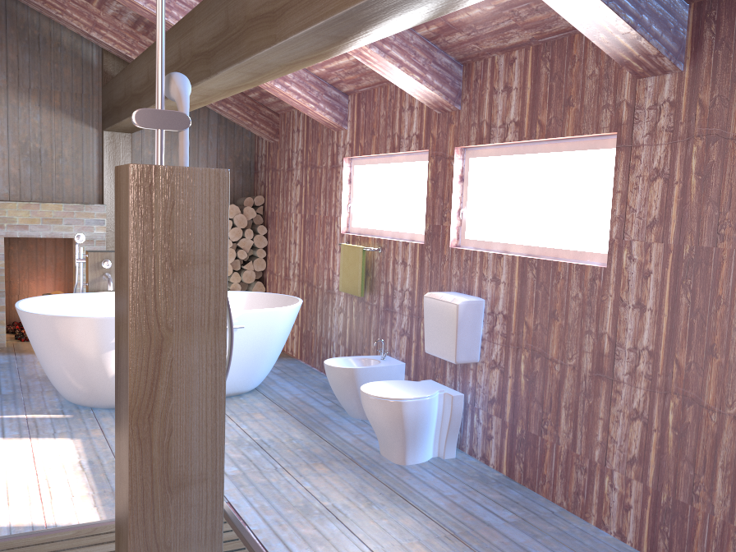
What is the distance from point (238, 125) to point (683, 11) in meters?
5.34

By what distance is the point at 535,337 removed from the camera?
11.9ft

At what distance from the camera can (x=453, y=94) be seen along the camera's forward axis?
164 inches

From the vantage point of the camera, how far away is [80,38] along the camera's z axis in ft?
22.0

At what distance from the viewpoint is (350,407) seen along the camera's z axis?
4693 millimetres

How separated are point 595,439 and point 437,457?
3.53 feet

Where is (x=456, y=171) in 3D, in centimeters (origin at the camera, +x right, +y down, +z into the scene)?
(52, -61, 427)

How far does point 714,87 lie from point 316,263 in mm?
3863

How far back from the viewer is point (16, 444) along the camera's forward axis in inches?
158

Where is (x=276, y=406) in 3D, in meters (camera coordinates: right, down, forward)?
(-0.63, 0.89, 4.97)

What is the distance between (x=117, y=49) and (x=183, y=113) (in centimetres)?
462

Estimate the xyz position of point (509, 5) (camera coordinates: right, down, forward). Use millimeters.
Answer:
(649, -1238, 3362)

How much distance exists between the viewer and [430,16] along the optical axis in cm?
223

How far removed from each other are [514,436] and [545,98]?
5.61ft

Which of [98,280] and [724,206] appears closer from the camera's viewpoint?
[724,206]

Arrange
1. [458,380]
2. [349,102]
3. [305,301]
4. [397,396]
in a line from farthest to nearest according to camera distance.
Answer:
[305,301] → [349,102] → [458,380] → [397,396]

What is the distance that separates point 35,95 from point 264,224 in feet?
7.78

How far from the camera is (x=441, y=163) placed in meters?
4.38

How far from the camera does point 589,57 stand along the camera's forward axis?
3285 millimetres

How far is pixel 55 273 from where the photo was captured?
790 cm

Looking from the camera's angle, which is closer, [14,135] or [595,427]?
[595,427]

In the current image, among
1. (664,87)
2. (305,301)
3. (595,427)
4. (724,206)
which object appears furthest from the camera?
(305,301)

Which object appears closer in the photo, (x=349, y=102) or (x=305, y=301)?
(x=349, y=102)
